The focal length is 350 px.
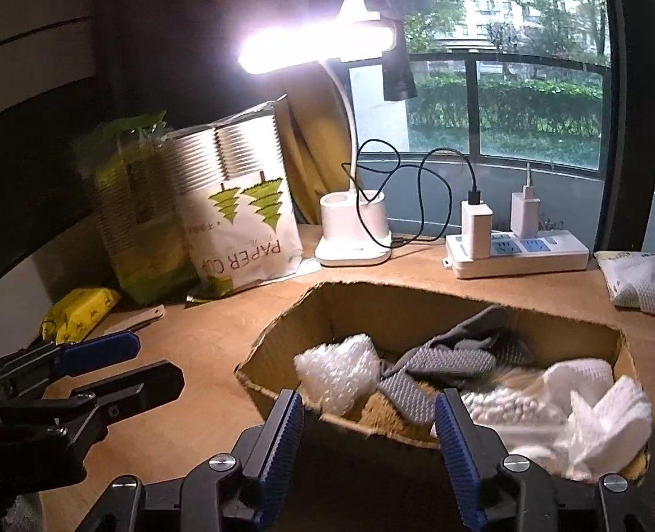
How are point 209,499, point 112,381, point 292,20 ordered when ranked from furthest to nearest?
point 292,20
point 112,381
point 209,499

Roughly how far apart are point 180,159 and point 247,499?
1.225ft

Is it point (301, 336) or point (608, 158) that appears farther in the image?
point (608, 158)

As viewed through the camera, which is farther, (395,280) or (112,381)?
(395,280)

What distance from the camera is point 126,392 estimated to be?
0.397 feet

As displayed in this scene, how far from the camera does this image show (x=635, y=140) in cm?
33.4

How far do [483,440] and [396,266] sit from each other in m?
0.373

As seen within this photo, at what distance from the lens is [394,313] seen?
285 mm

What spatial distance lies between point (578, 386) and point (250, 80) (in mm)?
523

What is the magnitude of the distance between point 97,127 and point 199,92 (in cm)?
17.8

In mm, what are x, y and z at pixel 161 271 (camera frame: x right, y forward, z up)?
(-232, 445, -2)

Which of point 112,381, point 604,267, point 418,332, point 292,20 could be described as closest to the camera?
point 112,381

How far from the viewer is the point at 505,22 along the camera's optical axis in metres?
0.419

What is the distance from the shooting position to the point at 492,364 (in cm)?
19.4

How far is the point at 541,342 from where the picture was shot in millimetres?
220

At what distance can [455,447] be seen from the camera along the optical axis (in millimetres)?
81

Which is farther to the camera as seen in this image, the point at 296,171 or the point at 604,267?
the point at 296,171

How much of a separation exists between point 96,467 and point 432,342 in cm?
32.4

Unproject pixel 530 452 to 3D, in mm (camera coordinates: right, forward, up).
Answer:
(109, 144, -101)

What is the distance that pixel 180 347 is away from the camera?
363 millimetres

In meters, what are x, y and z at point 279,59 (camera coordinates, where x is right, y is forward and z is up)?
(-0.054, 0.307, 0.212)

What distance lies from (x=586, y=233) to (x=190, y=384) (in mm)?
642

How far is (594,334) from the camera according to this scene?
19.4 cm
